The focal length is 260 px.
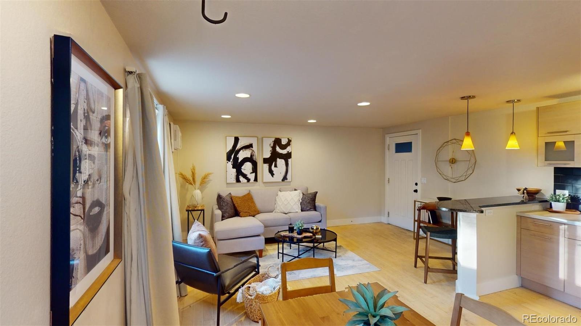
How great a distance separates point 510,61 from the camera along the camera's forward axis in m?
2.01

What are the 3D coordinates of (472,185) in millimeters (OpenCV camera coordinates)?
(2943, 357, 4227)

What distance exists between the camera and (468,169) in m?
4.28

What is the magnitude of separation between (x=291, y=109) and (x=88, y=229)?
315 cm

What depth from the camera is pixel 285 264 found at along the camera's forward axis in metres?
1.72

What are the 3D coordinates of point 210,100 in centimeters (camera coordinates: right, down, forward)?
(-100, -79, 328)

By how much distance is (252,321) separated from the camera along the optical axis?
2.43 meters

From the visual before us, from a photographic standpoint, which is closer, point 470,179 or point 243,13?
point 243,13

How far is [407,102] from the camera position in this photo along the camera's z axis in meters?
3.46

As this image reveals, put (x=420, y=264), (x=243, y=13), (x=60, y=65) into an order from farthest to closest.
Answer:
(x=420, y=264), (x=243, y=13), (x=60, y=65)

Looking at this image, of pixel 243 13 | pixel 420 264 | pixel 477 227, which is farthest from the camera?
pixel 420 264

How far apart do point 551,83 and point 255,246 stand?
403 centimetres

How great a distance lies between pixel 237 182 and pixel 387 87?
3.44 metres

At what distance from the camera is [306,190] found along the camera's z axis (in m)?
5.48

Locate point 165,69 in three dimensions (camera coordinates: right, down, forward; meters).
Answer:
(-1.04, -0.78, 2.18)

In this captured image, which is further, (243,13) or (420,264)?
(420,264)

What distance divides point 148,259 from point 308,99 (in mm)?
2411

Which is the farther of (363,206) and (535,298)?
(363,206)

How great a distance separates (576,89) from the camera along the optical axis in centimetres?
282

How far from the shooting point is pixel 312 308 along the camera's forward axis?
1432 mm

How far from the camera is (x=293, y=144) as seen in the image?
5.61m

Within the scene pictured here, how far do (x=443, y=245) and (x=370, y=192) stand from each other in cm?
194

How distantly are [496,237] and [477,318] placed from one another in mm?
951
